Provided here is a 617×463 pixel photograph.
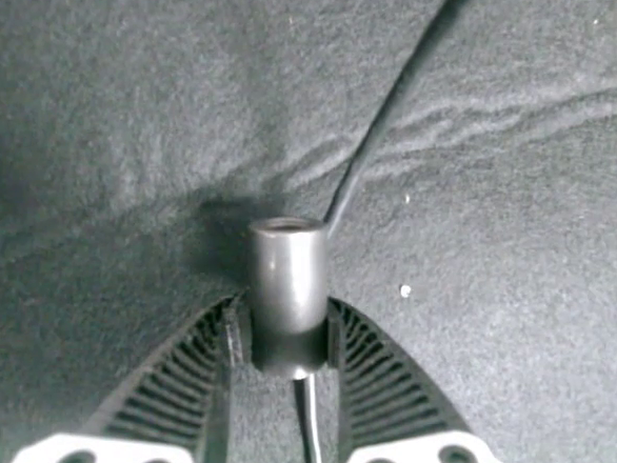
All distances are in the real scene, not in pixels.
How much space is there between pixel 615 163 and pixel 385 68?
8.6 centimetres

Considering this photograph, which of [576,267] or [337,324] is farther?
[576,267]

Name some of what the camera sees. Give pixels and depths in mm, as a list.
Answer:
- bench (123,113): 148 mm
- dark sleeve (289,292): 114 mm

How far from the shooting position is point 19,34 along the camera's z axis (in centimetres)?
14.2

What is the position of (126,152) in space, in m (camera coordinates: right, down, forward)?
(-0.057, -0.025, 0.148)

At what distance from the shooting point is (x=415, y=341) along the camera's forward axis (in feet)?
0.52

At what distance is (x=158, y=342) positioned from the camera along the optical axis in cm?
14.8

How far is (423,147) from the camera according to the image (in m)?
0.16

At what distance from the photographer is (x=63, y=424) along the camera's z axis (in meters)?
0.14

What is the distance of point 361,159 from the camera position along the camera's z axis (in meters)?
0.15

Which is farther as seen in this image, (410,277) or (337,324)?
(410,277)

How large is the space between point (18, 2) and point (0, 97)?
0.095ft

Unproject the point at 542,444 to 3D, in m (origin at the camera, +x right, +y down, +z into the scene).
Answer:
(0.078, 0.071, 0.162)

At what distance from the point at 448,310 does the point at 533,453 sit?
56 mm

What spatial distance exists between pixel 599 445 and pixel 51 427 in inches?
7.03

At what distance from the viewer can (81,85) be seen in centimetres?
14.6

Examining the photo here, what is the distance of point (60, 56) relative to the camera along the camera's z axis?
5.71 inches
